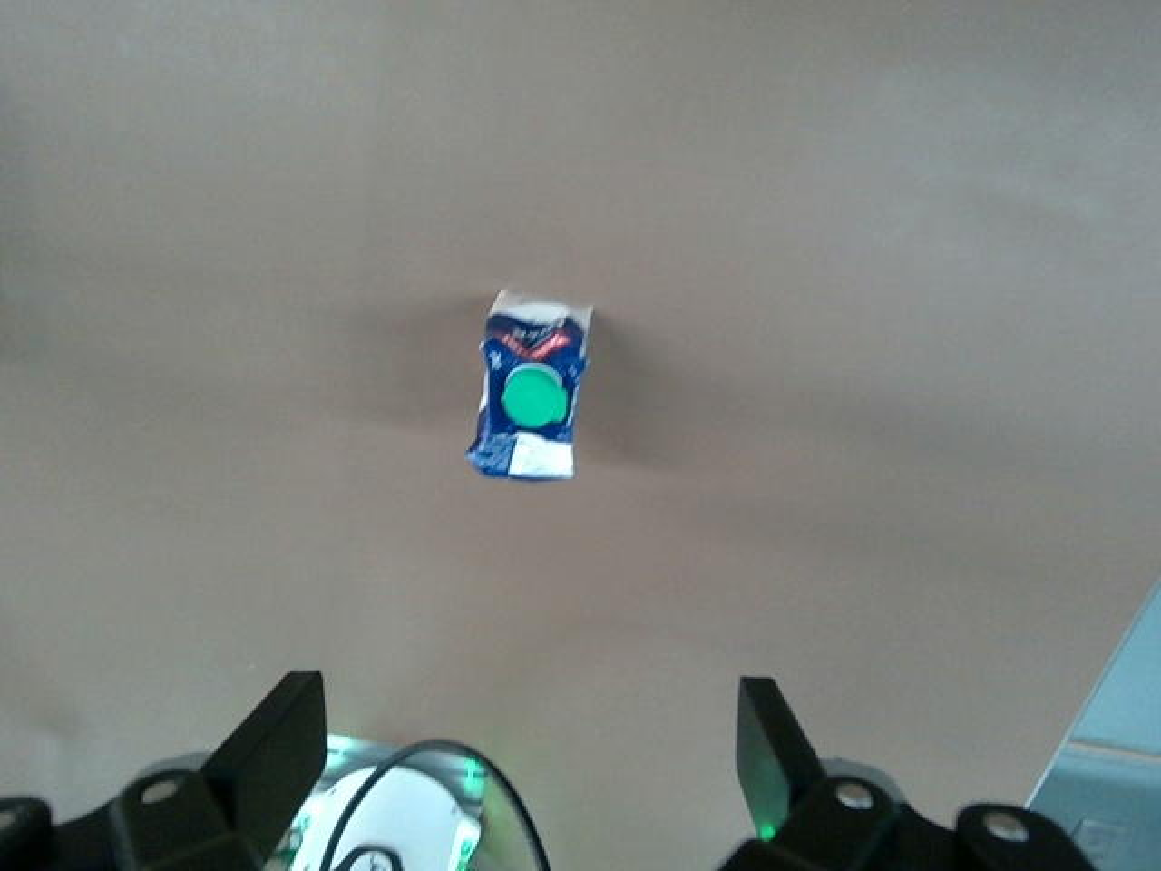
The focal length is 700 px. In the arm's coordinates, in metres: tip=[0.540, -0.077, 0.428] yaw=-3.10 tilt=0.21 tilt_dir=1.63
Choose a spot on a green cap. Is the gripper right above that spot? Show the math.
Green cap: at (534, 400)
Where the gripper would land: (558, 412)
Offset right in the image: about -0.013 m
Offset up in the image: about 0.007 m
Image right, in the arm's axes = (cos(yaw), sin(yaw)) = (cos(-3.10), sin(-3.10)) = (-0.999, -0.042)
Image up, in the arm's axes = (-sin(yaw), cos(yaw)) = (0.042, -0.999)
Move = offset right * image right + offset up * image up = -0.013 * (-0.999, -0.042) + 0.007 * (0.042, -0.999) = (0.013, -0.006) m
Target = tip + move = (0.540, -0.077) + (0.013, -0.006) = (0.553, -0.083) m
Length of the move = sqrt(0.013^2 + (-0.006)^2) = 0.014 m
Lined up (within 0.02 m)? 0.014 < 0.02, so yes
